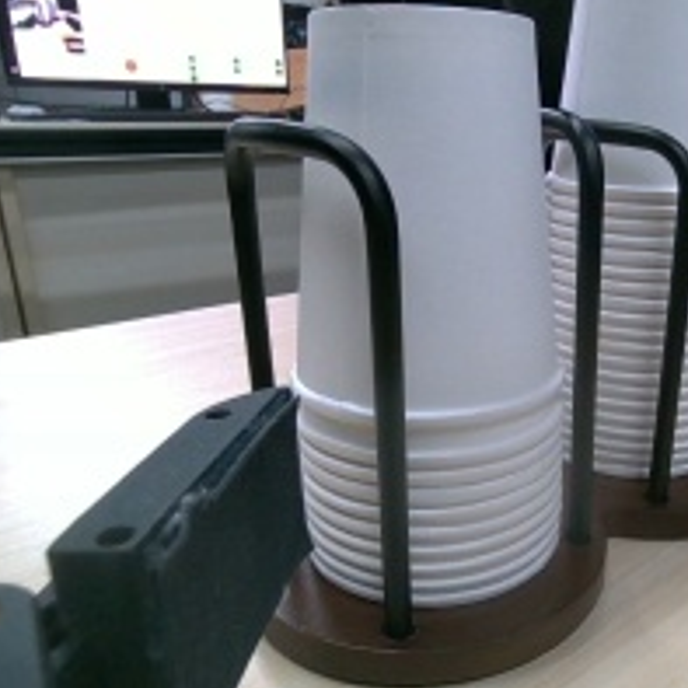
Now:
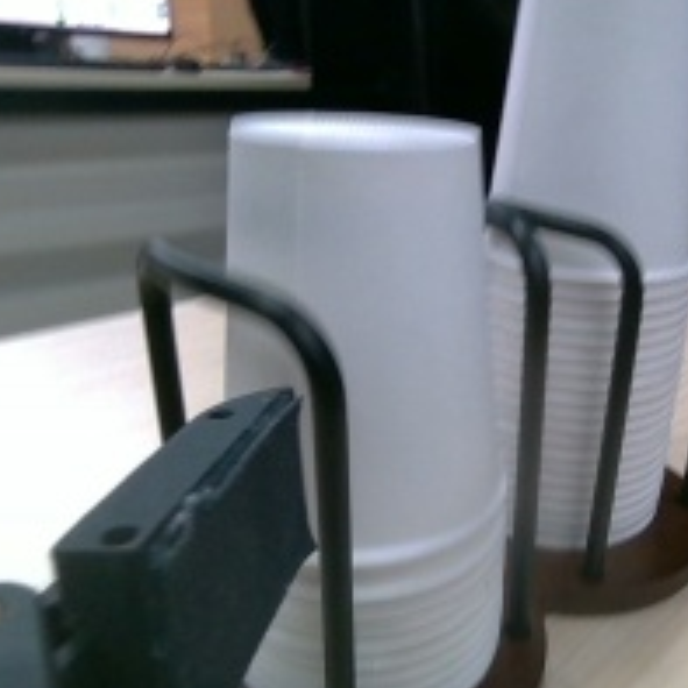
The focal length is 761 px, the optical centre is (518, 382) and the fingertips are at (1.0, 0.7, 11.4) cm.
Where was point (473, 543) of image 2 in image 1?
[529, 418]
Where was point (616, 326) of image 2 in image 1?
[673, 240]
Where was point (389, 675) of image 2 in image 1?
[443, 545]
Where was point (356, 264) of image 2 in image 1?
[414, 126]
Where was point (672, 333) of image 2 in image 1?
out of view
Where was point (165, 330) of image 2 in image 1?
[247, 214]
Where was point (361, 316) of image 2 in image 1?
[421, 188]
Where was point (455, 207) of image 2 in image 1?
[508, 79]
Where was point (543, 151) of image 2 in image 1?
[606, 69]
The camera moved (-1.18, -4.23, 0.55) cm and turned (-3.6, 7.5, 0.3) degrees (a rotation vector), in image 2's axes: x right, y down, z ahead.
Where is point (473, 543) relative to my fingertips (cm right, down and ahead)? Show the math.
In image 1: (529, 418)
Lens distortion: small
Without the rotation = (529, 418) rotated by (3.6, -7.5, -0.3) degrees = (429, 370)
Disparity in y = 370 - 543 = -173 px
Pixels from centre = 370 - 382 = -12 px
Depth = (focal length * move down - pixels from centre * move ahead) / disparity = (761 * (-4.23) - (-12) * 0.55) / (-173) = (-3219.03 - (-6.6)) / (-173) = -3212.43 / (-173) = 18.6 cm
Right of the camera = (x - centre x) * depth / focal length = (473 - 518) * 18.6 / 761 = -1.1 cm
Down from the camera = (y - centre y) * depth / focal length = (543 - 382) * 18.6 / 761 = 3.9 cm
Offset = (right, down, depth) - fingertips = (-1.1, 3.9, 18.6) - (1.0, 0.7, 11.4) = (-2.1, 3.2, 7.2) cm
Between the fingers? no
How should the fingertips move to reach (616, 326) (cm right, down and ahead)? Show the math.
In image 1: (673, 240)
Lens distortion: small
Without the rotation = (673, 240) rotated by (3.6, -7.5, -0.3) degrees = (572, 192)
Disparity in y = 192 - 326 = -134 px
Pixels from centre = 192 - 382 = -190 px
Depth = (focal length * move down - pixels from centre * move ahead) / disparity = (761 * (-4.23) - (-190) * 0.55) / (-134) = (-3219.03 - (-104.5)) / (-134) = -3114.53 / (-134) = 23.2 cm
Right of the camera = (x - centre x) * depth / focal length = (616 - 518) * 23.2 / 761 = 3.0 cm
Down from the camera = (y - centre y) * depth / focal length = (326 - 382) * 23.2 / 761 = -1.7 cm
Offset = (right, down, depth) - fingertips = (3.0, -1.7, 23.2) - (1.0, 0.7, 11.4) = (2.0, -2.4, 11.8) cm
Between the fingers? no
